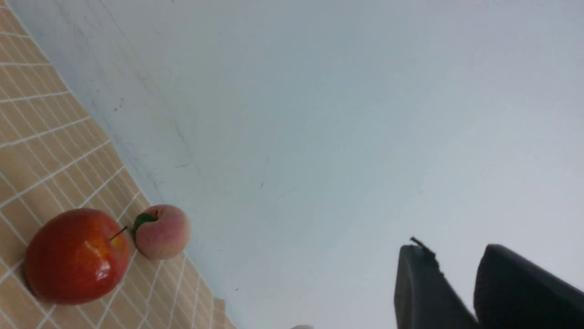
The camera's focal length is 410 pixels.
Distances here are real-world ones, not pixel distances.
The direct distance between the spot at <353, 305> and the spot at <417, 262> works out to 72.2 centimetres.
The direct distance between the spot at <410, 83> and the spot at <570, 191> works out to 37.0 centimetres.
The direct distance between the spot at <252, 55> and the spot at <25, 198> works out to 37.0 centimetres.
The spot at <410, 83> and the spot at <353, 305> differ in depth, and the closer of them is the spot at <410, 83>.
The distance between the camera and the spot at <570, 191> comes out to 74.9 centimetres.
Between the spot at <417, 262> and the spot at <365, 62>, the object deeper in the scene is the spot at <365, 62>.
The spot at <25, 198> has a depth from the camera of 40.2 centimetres.
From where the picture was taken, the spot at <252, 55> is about 63.8 centimetres away.
